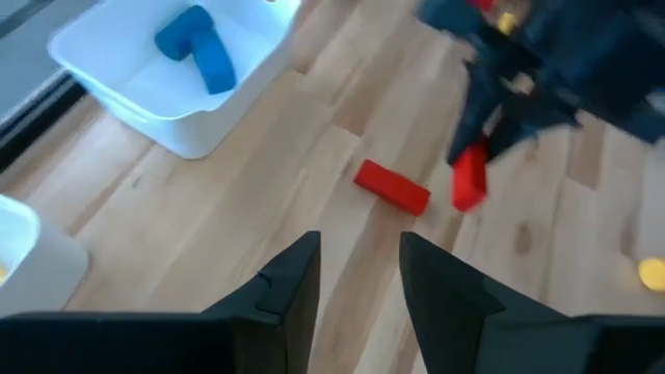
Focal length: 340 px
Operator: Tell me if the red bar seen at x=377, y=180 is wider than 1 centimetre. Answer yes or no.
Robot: yes
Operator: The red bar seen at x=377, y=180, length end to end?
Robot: 7.4 centimetres
